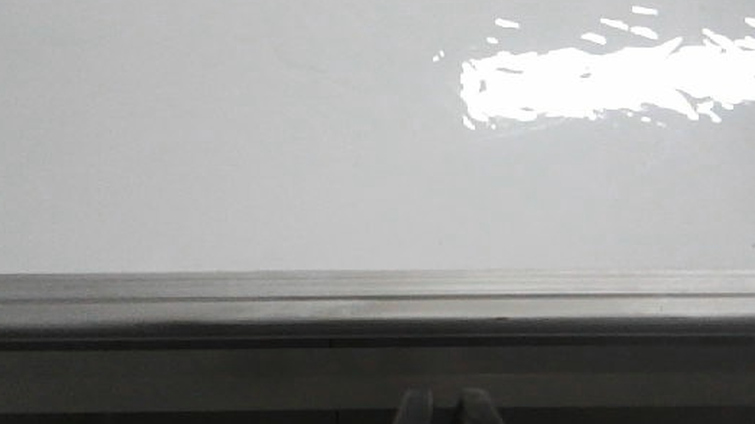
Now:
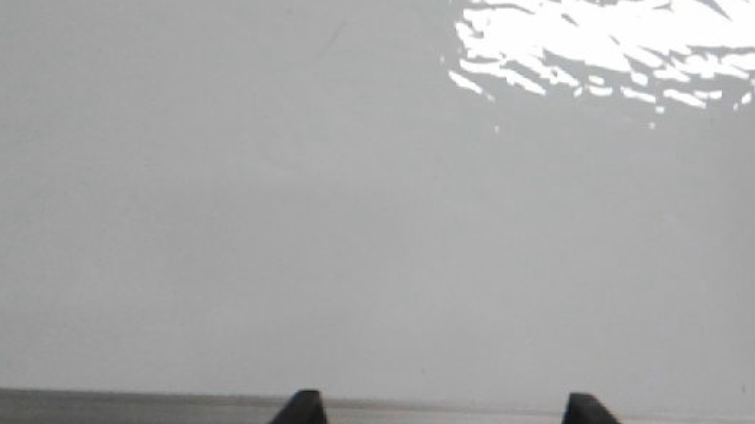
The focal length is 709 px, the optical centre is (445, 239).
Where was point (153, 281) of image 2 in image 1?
[181, 173]
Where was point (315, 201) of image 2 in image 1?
[330, 94]
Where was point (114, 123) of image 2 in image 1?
[143, 34]
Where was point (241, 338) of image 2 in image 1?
[265, 221]
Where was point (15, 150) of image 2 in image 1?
[52, 62]
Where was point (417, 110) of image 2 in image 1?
[423, 8]
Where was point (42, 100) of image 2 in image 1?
[77, 17]
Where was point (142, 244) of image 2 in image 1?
[169, 140]
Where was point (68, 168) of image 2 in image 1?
[101, 75]
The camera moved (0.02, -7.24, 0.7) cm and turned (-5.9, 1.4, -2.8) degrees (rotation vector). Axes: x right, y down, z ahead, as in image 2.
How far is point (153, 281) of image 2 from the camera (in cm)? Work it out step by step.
In image 1: (181, 173)
Lens distortion: small
With the camera's turn undone = (181, 173) rotated by (5.9, -1.4, 2.8) degrees = (162, 84)
Shift in y = 84 - 281 = -197 px
Pixels from centre = 84 - 239 = -155 px
Depth = (focal length · move down - pixels from centre · move ahead) / shift = (709 · (-7.24) - (-155) · 0.7) / (-197) = (-5133.16 - (-108.5)) / (-197) = -5024.66 / (-197) = 25.5 cm
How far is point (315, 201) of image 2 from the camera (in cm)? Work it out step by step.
In image 1: (330, 94)
Lens distortion: small
With the camera's turn undone = (330, 94) rotated by (5.9, -1.4, 2.8) degrees = (318, 9)
Shift in y = 9 - 201 = -192 px
Pixels from centre = 9 - 239 = -230 px
Depth = (focal length · move down - pixels from centre · move ahead) / shift = (709 · (-7.24) - (-230) · 0.7) / (-192) = (-5133.16 - (-161)) / (-192) = -4972.16 / (-192) = 25.9 cm
